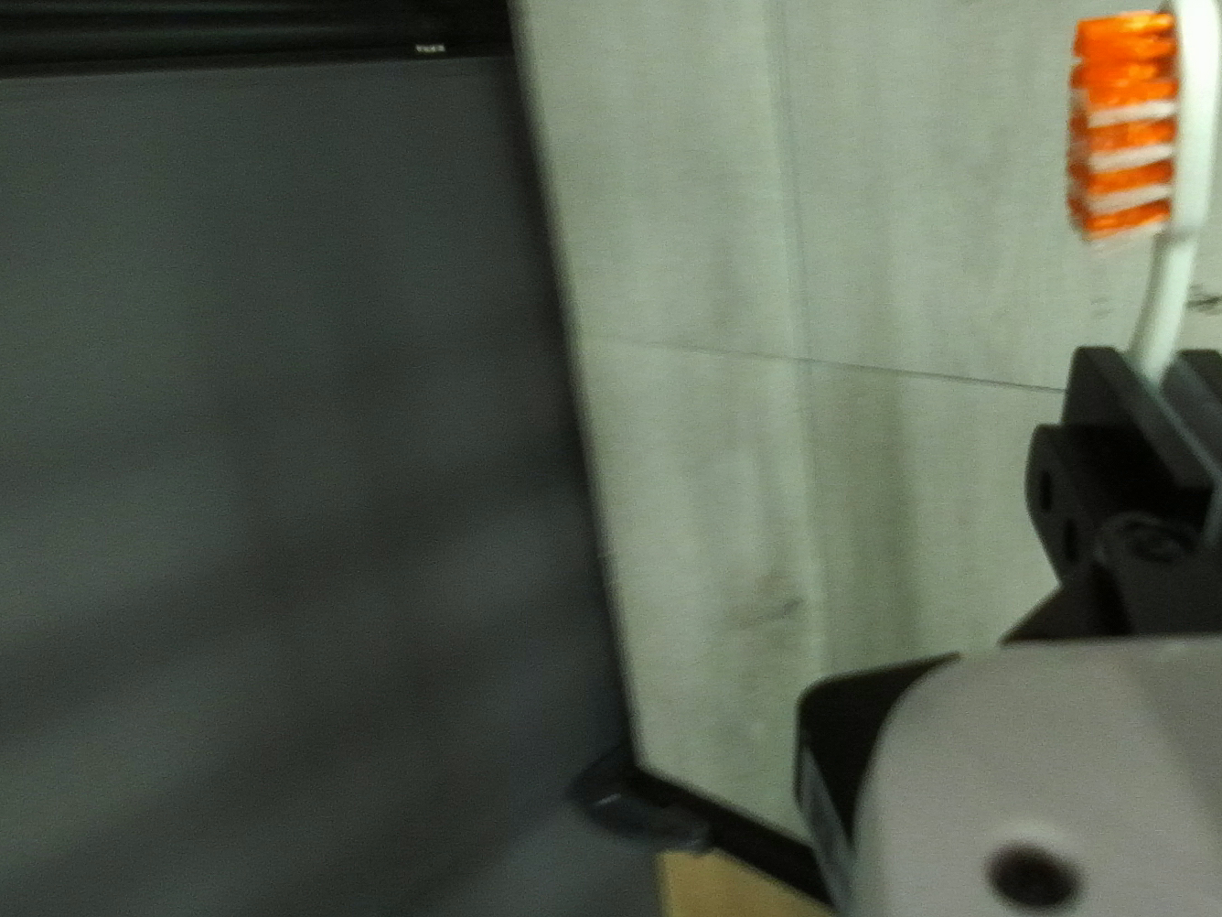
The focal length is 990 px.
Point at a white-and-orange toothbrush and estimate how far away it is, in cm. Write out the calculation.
Position in the image: (1145, 80)
Endpoints: (1069, 182), (1209, 188)
Size in pixels = √((1209 - 1069)² + (188 - 182)²) = 140 px
Real size ≈ 1.7 cm
Depth = focal length × real size / size in pixels = 990 × 1.7 / 140 = 12.0 cm
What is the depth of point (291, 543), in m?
0.507
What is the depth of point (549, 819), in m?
0.632
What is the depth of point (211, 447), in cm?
48.0
